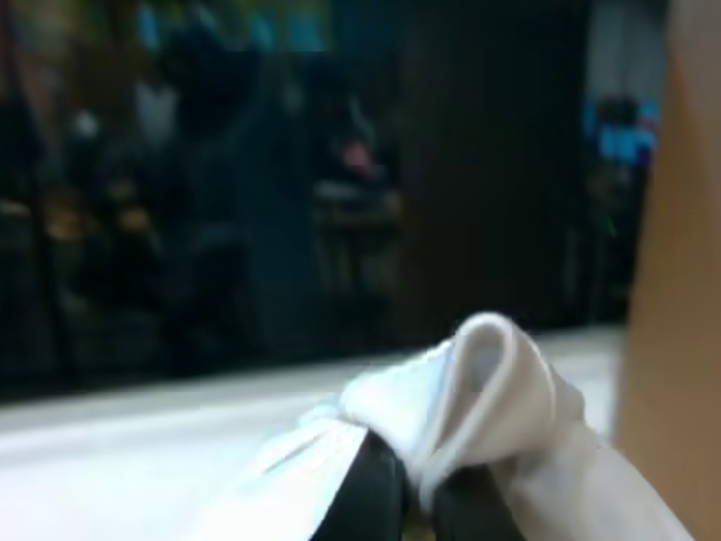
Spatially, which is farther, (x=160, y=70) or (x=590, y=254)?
(x=590, y=254)

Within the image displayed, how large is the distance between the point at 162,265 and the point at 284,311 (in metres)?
0.12

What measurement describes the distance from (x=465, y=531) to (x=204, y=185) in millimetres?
521

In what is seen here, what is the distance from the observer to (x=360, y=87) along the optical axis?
0.55 metres

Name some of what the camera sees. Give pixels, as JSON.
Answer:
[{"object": "white garment", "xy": [484, 398]}]

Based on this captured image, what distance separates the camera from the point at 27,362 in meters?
0.56

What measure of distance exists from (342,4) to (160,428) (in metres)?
0.42

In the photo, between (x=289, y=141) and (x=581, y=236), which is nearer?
(x=289, y=141)

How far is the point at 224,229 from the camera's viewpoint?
0.56m

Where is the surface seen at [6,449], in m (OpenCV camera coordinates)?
(-0.302, 0.154, 0.531)

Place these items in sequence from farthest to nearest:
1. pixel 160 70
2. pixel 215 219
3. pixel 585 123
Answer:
pixel 585 123
pixel 215 219
pixel 160 70

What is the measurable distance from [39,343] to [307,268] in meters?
0.25

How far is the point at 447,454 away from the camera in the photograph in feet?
0.25

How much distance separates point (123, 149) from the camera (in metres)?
0.53

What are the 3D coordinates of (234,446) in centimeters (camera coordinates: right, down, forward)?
(-11.8, 16.7, 56.8)

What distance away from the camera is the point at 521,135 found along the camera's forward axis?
1.924 feet

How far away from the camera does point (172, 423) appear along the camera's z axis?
553mm

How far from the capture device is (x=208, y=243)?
561 millimetres
